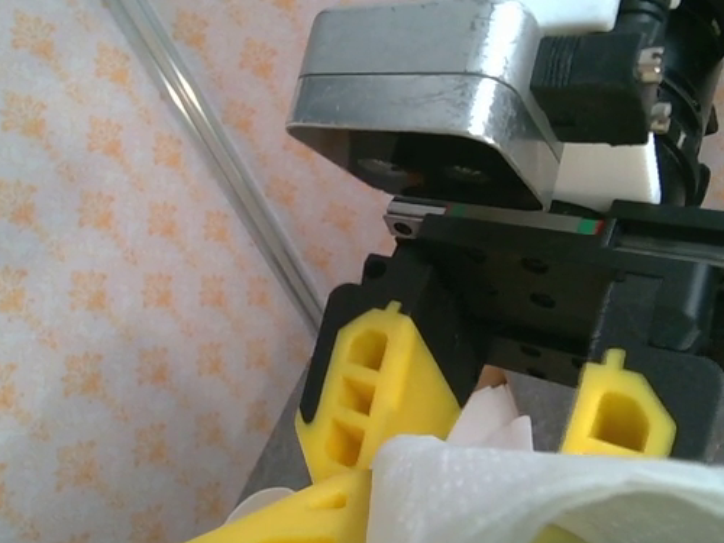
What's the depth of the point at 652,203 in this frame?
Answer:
130mm
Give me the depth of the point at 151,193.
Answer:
736mm
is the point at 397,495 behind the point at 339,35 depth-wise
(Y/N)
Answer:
N
